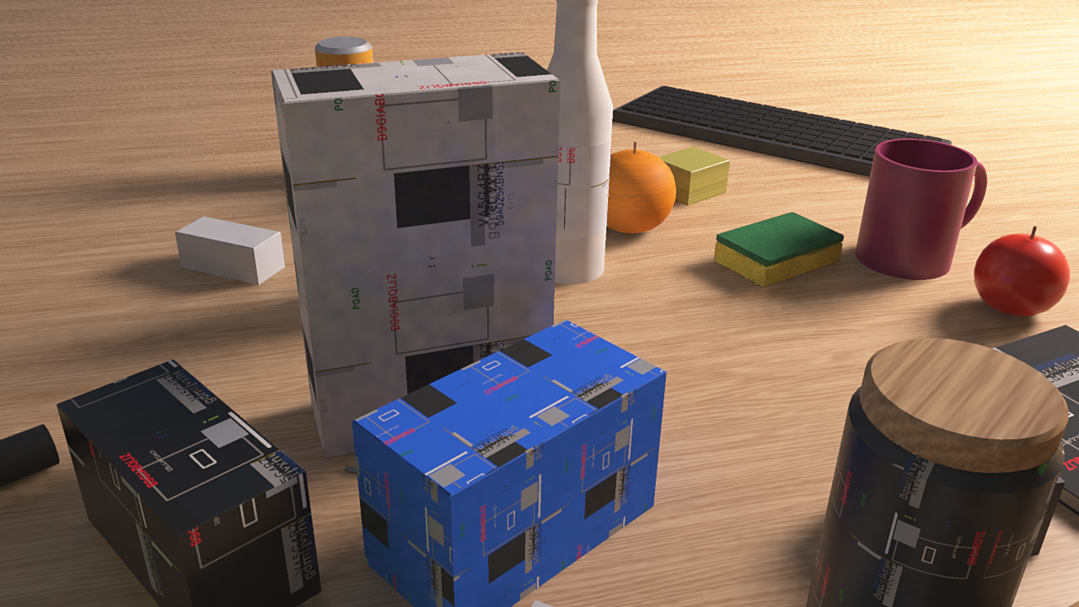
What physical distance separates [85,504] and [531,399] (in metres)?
0.249

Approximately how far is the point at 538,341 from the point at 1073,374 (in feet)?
1.251

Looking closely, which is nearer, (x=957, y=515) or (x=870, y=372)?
(x=957, y=515)

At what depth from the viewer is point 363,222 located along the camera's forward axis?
1.635 ft

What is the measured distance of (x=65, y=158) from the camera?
98.8 cm

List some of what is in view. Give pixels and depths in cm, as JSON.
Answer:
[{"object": "keyboard", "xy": [761, 128], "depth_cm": 105.7}, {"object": "box", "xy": [191, 493], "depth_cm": 41.6}]

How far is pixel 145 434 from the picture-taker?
453mm

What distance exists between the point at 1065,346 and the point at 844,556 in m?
0.380

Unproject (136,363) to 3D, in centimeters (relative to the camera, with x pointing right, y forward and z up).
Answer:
(-27.6, 64.7, -4.1)

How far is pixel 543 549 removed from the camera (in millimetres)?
463

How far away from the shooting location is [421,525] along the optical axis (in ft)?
1.397

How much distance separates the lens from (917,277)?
0.775m

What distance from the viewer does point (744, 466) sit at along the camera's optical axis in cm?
56.0

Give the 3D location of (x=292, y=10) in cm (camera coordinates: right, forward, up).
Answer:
(-42.5, 162.4, 50.3)

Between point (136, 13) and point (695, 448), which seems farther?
point (136, 13)

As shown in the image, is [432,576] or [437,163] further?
[437,163]

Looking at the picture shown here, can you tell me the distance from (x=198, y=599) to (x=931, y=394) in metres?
0.317

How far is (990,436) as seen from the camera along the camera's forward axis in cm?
33.3
